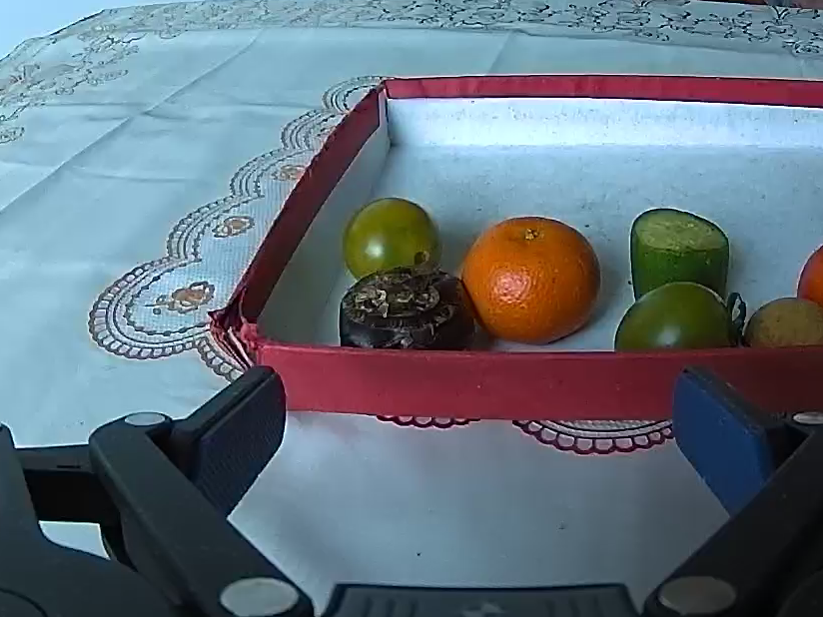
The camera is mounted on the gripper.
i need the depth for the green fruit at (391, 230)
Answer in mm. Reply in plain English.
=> From the lens, the green fruit at (391, 230) is about 252 mm away.
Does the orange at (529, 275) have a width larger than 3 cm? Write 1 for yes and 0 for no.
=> 1
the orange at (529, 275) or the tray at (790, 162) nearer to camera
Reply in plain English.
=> In the comparison between the orange at (529, 275) and the tray at (790, 162), the closer to the camera is the orange.
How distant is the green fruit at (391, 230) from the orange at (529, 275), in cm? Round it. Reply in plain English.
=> The distance of the orange at (529, 275) from the green fruit at (391, 230) is about 5 cm.
